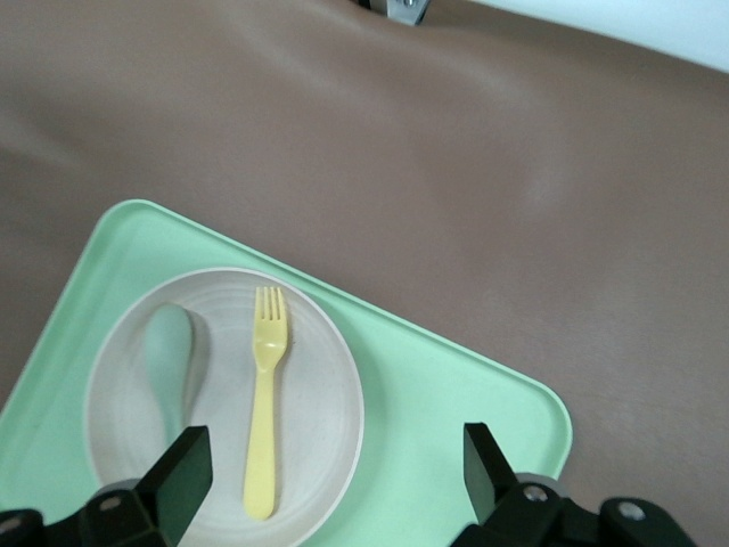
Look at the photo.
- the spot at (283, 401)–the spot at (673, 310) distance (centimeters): 27.7
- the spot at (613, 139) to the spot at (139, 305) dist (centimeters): 35.9
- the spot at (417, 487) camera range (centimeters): 29.7
